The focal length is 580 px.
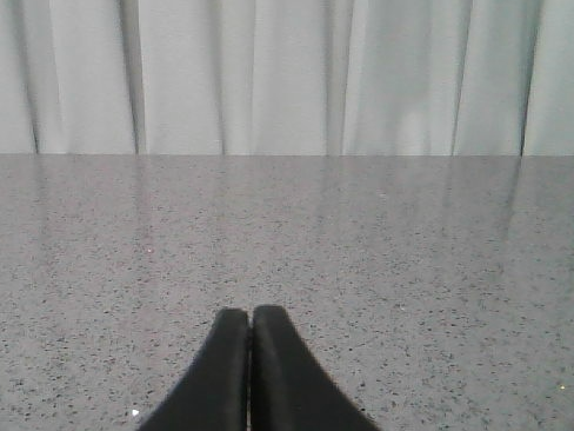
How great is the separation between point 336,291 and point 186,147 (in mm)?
405

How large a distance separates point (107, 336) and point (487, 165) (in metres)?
0.541

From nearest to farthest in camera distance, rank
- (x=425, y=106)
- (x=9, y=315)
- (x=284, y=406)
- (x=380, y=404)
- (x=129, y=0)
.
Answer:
(x=284, y=406), (x=380, y=404), (x=9, y=315), (x=129, y=0), (x=425, y=106)

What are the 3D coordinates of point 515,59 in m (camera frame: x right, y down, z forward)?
(0.286, -0.196, 0.749)

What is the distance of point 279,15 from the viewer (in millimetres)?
705

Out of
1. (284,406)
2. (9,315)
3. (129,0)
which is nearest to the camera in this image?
(284,406)

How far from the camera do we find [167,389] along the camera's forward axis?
0.311 m

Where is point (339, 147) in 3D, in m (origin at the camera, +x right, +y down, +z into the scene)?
(0.069, -0.090, 0.776)

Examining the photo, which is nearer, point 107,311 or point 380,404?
point 380,404

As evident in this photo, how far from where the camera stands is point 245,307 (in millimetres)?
395

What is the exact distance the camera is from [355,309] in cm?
39.8

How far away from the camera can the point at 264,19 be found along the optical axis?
2.305 ft

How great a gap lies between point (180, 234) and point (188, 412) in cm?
44.2

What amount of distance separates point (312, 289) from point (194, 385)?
1.113ft

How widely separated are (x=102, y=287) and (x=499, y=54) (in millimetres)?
572

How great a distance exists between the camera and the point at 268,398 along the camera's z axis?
0.283 feet

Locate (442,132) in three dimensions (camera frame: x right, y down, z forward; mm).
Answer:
(205, -110, 782)

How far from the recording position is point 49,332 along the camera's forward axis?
1.174ft

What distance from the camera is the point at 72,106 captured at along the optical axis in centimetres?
73.1

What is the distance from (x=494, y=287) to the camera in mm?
433

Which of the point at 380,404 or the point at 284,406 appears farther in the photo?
the point at 380,404

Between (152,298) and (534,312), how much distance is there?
257 millimetres

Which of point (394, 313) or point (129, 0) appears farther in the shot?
point (129, 0)
